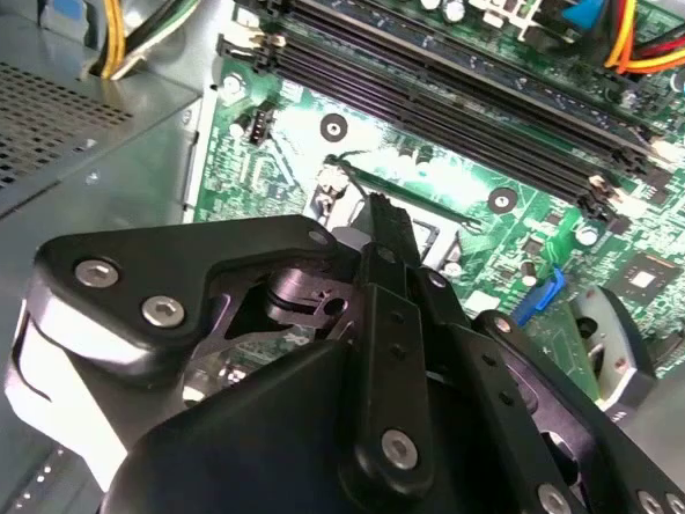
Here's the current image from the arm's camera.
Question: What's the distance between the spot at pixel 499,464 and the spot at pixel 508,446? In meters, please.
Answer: They're about 0.004 m apart.

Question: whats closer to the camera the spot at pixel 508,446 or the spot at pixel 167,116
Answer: The spot at pixel 508,446 is nearer the lens.

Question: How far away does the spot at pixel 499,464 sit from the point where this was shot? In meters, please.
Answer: About 0.070 m.

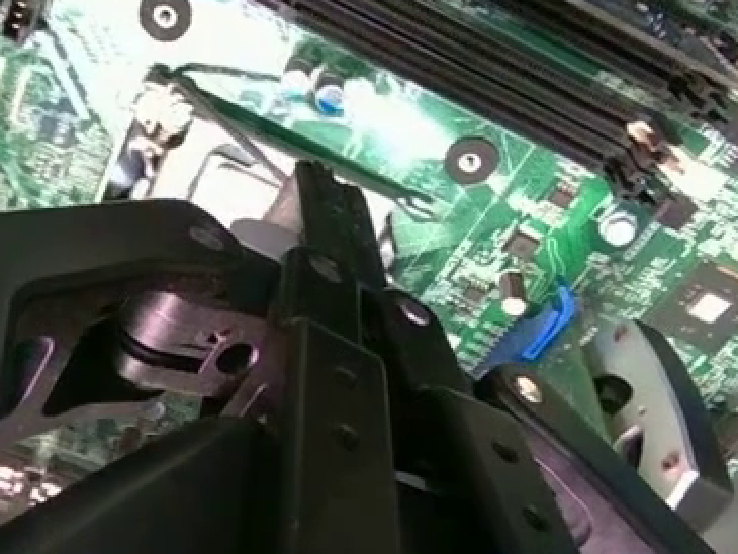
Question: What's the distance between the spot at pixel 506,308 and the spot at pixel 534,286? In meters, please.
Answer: They're about 0.013 m apart.

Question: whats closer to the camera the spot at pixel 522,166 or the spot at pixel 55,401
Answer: The spot at pixel 55,401 is nearer the lens.

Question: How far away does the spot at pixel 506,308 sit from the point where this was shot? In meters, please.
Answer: About 0.198 m.

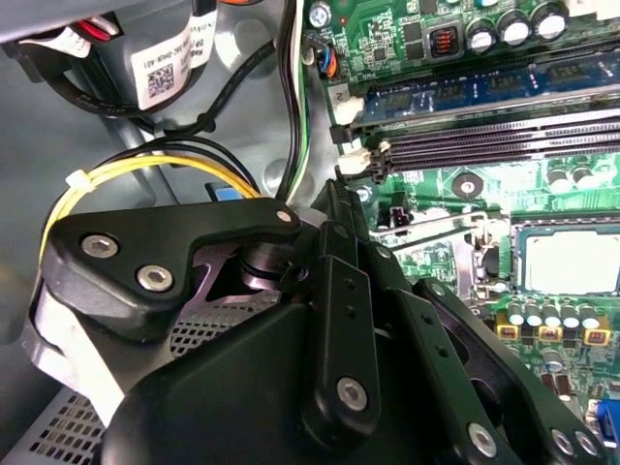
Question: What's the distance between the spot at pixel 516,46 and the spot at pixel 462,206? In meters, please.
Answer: They're about 0.066 m apart.

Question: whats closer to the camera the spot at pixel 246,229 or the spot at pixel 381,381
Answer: The spot at pixel 381,381 is nearer the lens.

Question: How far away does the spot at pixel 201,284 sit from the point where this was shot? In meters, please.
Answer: About 0.098 m.

